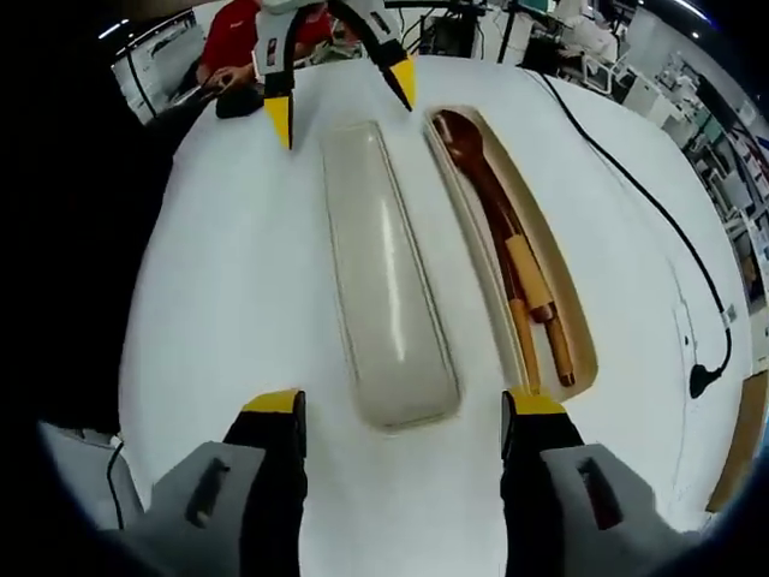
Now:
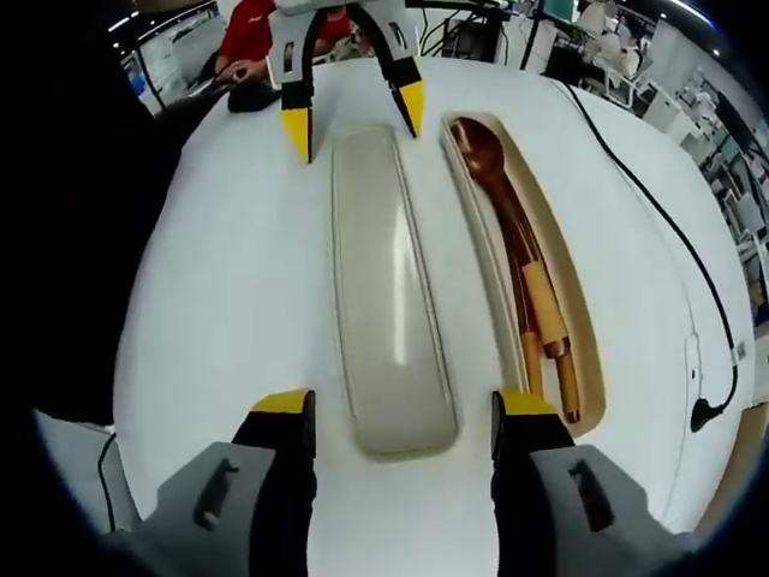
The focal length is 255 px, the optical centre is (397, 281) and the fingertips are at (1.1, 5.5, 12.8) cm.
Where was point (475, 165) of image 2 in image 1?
[457, 153]
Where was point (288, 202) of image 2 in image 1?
[281, 197]
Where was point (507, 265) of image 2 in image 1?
[492, 241]
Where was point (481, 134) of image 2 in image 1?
[461, 124]
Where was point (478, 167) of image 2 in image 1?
[460, 155]
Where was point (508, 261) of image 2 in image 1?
[493, 237]
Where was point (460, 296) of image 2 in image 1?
[452, 273]
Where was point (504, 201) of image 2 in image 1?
[485, 184]
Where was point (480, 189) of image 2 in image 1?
[462, 175]
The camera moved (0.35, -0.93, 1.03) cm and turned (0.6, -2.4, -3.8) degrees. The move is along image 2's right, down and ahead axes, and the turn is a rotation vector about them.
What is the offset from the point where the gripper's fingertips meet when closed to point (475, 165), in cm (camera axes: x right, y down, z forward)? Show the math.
Match in image 1: (457, 153)
Lens distortion: too large to triangulate
Depth ≈ 15.8 cm
Right of the camera ≈ 5.4 cm
Down from the camera ≈ -8.1 cm
Offset = (right, down, depth) - fingertips = (5.4, -8.1, 15.8) - (1.1, 5.5, 12.8) = (4.3, -13.6, 3.0) cm
Between the fingers? no
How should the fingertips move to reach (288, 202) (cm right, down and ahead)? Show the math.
Match in image 1: (281, 197)
Lens distortion: too large to triangulate
Depth ≈ 16.8 cm
Right of the camera ≈ -7.9 cm
Down from the camera ≈ -5.8 cm
Offset = (right, down, depth) - fingertips = (-7.9, -5.8, 16.8) - (1.1, 5.5, 12.8) = (-9.0, -11.3, 4.0) cm
Between the fingers? no
